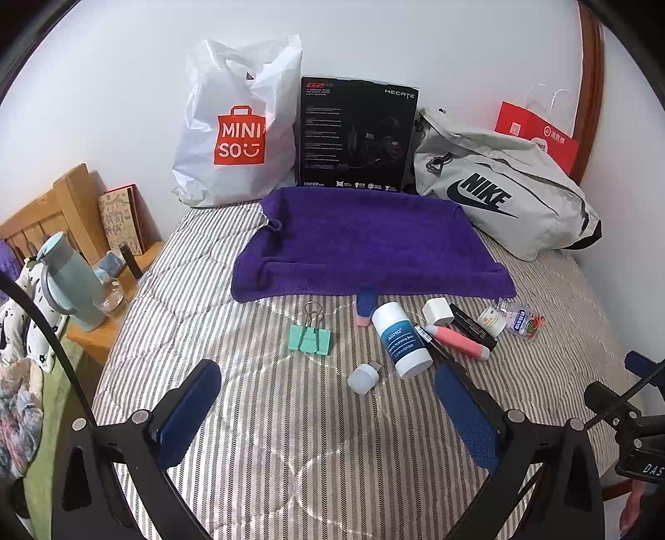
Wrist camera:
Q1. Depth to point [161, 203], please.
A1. approx. 57.9 cm

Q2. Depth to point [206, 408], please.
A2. approx. 8.7 cm

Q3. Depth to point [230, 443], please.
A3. approx. 18.3 cm

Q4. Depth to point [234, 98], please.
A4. approx. 30.3 cm

